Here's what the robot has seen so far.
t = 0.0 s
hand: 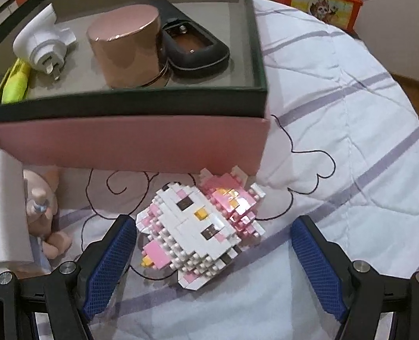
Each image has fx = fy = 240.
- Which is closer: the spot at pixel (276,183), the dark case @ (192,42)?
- the spot at pixel (276,183)
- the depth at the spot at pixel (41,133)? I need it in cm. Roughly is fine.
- about 10 cm
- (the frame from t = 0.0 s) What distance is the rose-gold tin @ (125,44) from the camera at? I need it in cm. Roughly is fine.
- about 11 cm
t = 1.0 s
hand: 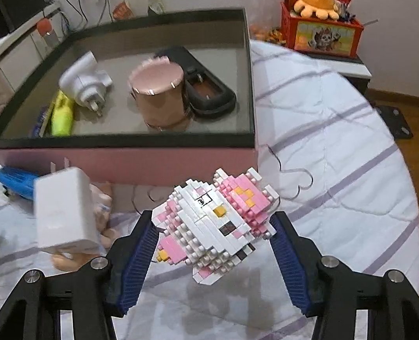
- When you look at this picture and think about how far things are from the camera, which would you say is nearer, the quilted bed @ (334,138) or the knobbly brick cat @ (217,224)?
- the knobbly brick cat
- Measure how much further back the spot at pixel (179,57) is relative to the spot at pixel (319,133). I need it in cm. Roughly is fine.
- about 7 cm
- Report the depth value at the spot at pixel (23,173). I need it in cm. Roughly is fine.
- about 18 cm
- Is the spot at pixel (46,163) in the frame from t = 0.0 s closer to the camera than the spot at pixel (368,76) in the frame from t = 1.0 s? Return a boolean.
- true
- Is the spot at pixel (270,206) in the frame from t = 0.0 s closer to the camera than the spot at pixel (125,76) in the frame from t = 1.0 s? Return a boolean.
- true
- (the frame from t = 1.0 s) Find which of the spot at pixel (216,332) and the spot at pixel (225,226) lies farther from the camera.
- the spot at pixel (216,332)
